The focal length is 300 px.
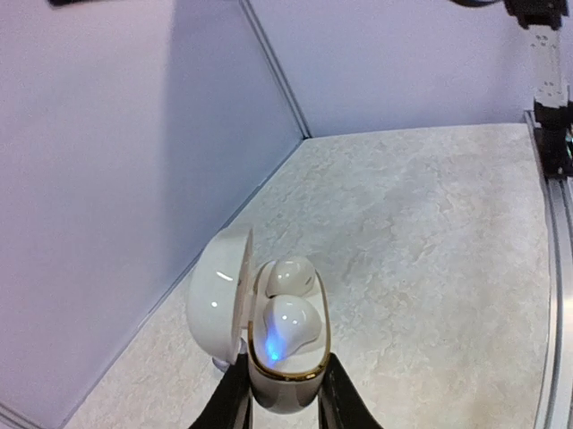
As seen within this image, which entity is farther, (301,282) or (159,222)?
(159,222)

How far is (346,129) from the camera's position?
3.248ft

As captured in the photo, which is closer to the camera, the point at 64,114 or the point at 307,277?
the point at 307,277

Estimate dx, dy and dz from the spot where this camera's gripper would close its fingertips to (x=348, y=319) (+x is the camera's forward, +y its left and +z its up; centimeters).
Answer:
(33.1, -9.5, -10.9)

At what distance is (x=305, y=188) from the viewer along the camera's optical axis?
2.530 ft

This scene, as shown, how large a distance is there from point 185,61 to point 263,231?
0.480 meters

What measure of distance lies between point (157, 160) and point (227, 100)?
283mm

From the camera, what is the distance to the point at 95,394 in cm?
47.2

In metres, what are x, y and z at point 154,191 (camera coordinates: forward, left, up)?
(0.657, 0.297, 0.043)

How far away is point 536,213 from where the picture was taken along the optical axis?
0.395 metres

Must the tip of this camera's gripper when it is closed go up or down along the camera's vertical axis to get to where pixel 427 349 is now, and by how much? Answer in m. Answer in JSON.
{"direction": "down", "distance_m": 0.125}

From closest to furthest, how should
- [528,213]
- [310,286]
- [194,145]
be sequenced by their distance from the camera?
[310,286] < [528,213] < [194,145]

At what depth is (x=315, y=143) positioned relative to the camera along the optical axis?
965 mm

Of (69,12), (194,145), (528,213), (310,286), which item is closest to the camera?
(310,286)

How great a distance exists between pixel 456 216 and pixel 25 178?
31.38 inches

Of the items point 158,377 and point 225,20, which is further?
point 225,20

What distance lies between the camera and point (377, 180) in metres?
0.665

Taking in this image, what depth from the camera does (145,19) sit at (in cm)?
59.1

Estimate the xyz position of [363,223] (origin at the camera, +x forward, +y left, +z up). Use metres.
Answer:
(0.575, -0.154, -0.026)

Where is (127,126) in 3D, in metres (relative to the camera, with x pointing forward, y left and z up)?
(0.594, 0.344, 0.185)

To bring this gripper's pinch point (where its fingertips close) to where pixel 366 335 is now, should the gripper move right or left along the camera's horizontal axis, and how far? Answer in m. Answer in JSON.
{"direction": "right", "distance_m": 0.114}

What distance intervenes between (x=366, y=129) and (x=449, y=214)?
21.11 inches

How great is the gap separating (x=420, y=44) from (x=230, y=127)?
572 millimetres

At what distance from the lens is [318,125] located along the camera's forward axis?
1.044m

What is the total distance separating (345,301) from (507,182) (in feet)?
1.274

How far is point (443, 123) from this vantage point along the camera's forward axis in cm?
78.8

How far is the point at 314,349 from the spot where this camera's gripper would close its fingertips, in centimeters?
2.7
